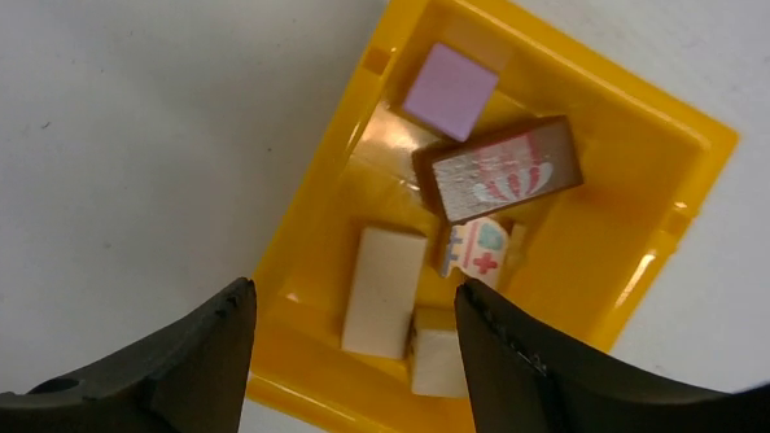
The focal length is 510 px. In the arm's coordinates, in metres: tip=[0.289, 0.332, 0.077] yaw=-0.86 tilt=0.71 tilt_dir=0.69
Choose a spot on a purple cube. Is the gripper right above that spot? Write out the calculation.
Purple cube: pixel (449, 95)
Where the gripper would land: (352, 234)
Offset right in the picture: about 0.039 m
Offset up in the picture: about 0.060 m
Picture right, in the arm's axes = (cos(yaw), sin(yaw)) = (cos(-0.86), sin(-0.86)) = (0.652, -0.758)
Picture up, in the arm's axes = (-sin(yaw), cos(yaw)) = (0.758, 0.652)
Move = offset right * picture right + offset up * picture up = 0.039 * (0.652, -0.758) + 0.060 * (0.758, 0.652) = (0.071, 0.010) m
Target = tip + move = (0.289, 0.332) + (0.071, 0.010) = (0.360, 0.342) m
Length of the move = sqrt(0.071^2 + 0.010^2) = 0.072 m
Lined up (within 0.02 m)? 0.072 >= 0.02, so no
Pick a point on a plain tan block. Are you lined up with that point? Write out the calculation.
Plain tan block: pixel (390, 256)
Where the gripper would land: (352, 234)
Offset right in the picture: about 0.017 m
Offset up in the picture: about -0.008 m
Picture right, in the arm's axes = (cos(yaw), sin(yaw)) = (cos(-0.86), sin(-0.86)) = (0.652, -0.758)
Picture up, in the arm's axes = (-sin(yaw), cos(yaw)) = (0.758, 0.652)
Move = offset right * picture right + offset up * picture up = 0.017 * (0.652, -0.758) + (-0.008) * (0.758, 0.652) = (0.005, -0.018) m
Target = tip + move = (0.289, 0.332) + (0.005, -0.018) = (0.294, 0.314) m
Length of the move = sqrt(0.005^2 + (-0.018)^2) = 0.019 m
Lined up (within 0.02 m)? 0.019 < 0.02, so yes
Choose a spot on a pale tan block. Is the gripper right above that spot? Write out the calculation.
Pale tan block: pixel (437, 367)
Where the gripper would land: (352, 234)
Offset right in the picture: about 0.037 m
Offset up in the picture: about -0.054 m
Picture right, in the arm's axes = (cos(yaw), sin(yaw)) = (cos(-0.86), sin(-0.86)) = (0.652, -0.758)
Picture up, in the arm's axes = (-sin(yaw), cos(yaw)) = (0.758, 0.652)
Move = offset right * picture right + offset up * picture up = 0.037 * (0.652, -0.758) + (-0.054) * (0.758, 0.652) = (-0.017, -0.063) m
Target = tip + move = (0.289, 0.332) + (-0.017, -0.063) = (0.272, 0.269) m
Length of the move = sqrt((-0.017)^2 + (-0.063)^2) = 0.065 m
Lined up (within 0.02 m)? 0.065 >= 0.02, so no
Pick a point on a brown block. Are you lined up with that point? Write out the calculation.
Brown block: pixel (517, 165)
Where the gripper would land: (352, 234)
Offset right in the picture: about 0.067 m
Offset up in the picture: about 0.032 m
Picture right, in the arm's axes = (cos(yaw), sin(yaw)) = (cos(-0.86), sin(-0.86)) = (0.652, -0.758)
Picture up, in the arm's axes = (-sin(yaw), cos(yaw)) = (0.758, 0.652)
Move = offset right * picture right + offset up * picture up = 0.067 * (0.652, -0.758) + 0.032 * (0.758, 0.652) = (0.068, -0.030) m
Target = tip + move = (0.289, 0.332) + (0.068, -0.030) = (0.357, 0.302) m
Length of the move = sqrt(0.068^2 + (-0.030)^2) = 0.074 m
Lined up (within 0.02 m)? 0.074 >= 0.02, so no
